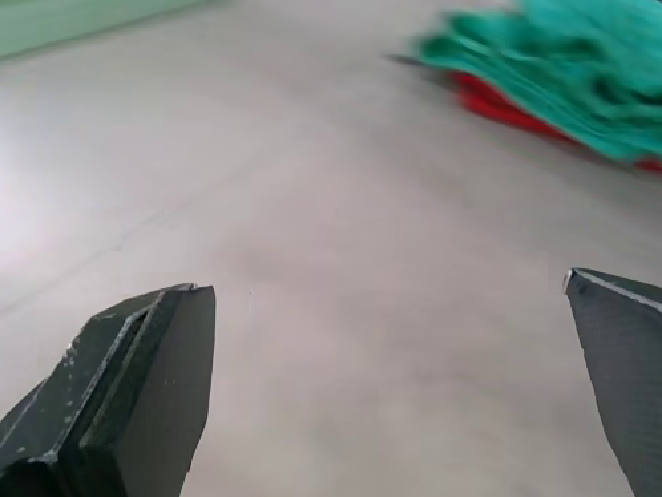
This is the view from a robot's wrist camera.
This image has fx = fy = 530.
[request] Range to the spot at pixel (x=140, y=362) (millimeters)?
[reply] 66 millimeters
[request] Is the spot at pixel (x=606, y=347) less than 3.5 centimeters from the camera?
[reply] no
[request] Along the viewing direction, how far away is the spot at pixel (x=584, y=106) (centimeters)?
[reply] 37.3 centimeters
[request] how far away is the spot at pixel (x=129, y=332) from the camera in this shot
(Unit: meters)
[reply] 0.070 meters
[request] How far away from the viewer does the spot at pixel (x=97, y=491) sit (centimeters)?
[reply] 5.7 centimeters
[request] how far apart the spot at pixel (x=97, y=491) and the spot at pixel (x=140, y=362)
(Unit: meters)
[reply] 0.015 meters
